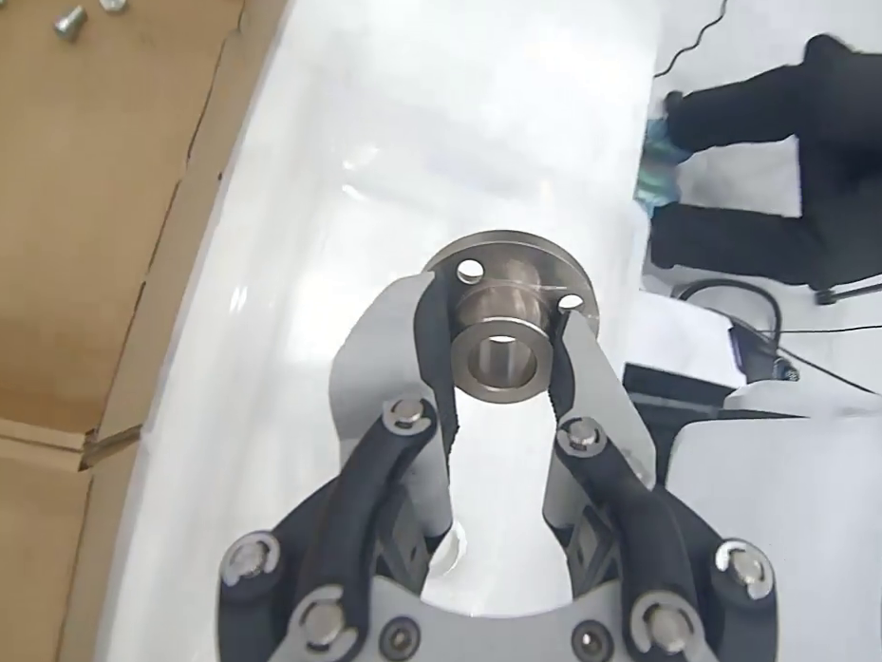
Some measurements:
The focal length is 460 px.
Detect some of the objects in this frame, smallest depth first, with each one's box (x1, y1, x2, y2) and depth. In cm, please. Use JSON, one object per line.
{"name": "silver bolt", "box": [301, 602, 346, 650], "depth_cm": 5.8}
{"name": "silver bolt", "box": [647, 605, 694, 654], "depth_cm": 5.9}
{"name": "silver bolt", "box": [220, 531, 280, 588], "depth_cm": 7.2}
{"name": "silver bolt", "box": [714, 539, 775, 600], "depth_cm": 7.4}
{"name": "silver bolt", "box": [391, 399, 424, 428], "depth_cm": 8.3}
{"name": "silver bolt", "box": [558, 418, 604, 457], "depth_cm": 8.8}
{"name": "silver bolt", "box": [53, 5, 87, 43], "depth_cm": 24.2}

